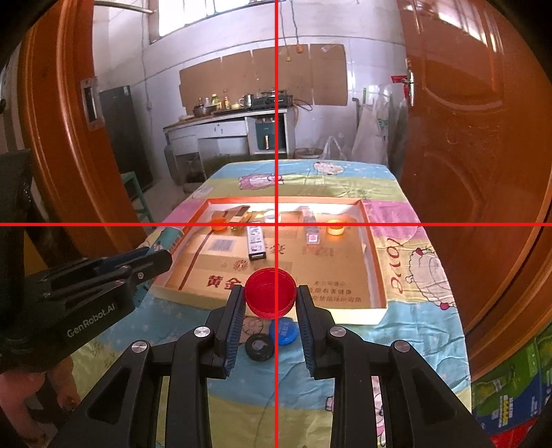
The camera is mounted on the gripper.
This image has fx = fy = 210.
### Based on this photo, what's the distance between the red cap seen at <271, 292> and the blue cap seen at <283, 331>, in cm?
10.5 centimetres or so.

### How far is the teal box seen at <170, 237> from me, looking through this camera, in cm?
Depth: 17.9 centimetres.

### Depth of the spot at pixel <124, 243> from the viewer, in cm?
Looks like 33.7 centimetres.

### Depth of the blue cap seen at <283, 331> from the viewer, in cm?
20.3 centimetres.

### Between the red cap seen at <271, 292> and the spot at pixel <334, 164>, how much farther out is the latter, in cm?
It's 48.2 centimetres deeper.

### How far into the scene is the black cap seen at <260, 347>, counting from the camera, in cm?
19.3 centimetres or so.

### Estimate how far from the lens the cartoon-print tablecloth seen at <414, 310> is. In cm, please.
That's 20.7 centimetres.

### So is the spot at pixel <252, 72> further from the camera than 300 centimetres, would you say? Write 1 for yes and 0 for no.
0

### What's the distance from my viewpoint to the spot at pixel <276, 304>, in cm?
Estimated at 11.8 centimetres.

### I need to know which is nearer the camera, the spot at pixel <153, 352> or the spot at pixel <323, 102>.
The spot at pixel <153, 352>, by the look of it.

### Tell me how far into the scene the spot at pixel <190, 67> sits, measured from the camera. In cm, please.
168.4 centimetres from the camera.

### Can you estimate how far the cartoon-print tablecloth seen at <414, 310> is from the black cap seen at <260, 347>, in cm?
Just about 18.7 centimetres.

